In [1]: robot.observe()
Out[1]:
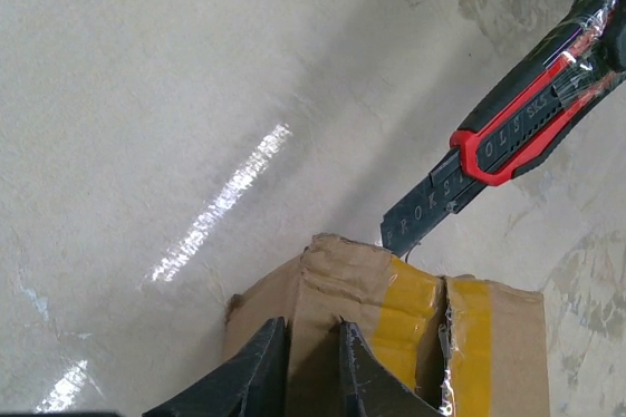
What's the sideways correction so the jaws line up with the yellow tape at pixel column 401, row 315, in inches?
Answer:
1.2 in right
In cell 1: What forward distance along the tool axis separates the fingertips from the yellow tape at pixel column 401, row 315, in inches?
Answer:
approx. 0.3 in
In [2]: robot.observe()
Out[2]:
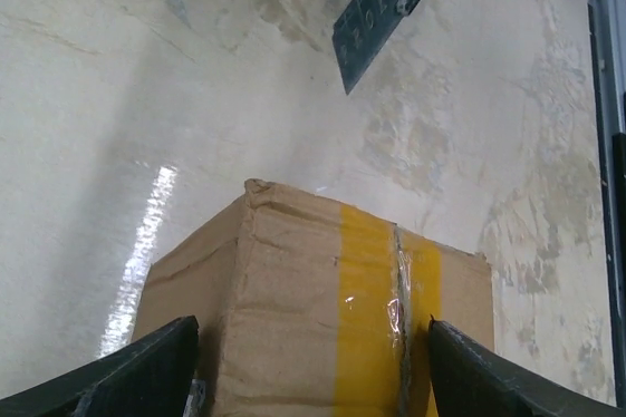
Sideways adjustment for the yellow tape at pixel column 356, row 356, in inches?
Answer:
0.6 in right
